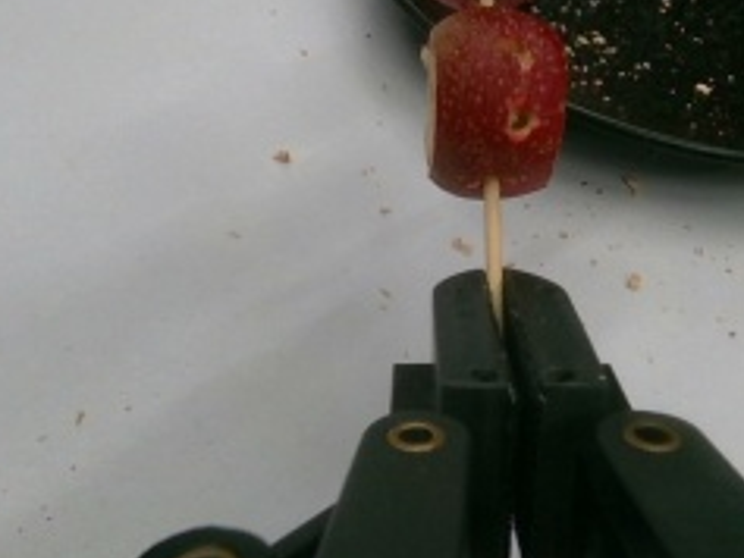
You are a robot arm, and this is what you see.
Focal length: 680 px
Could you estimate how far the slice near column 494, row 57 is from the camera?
About 83 millimetres from the camera.

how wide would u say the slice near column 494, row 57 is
Around 17 millimetres, I'd say.

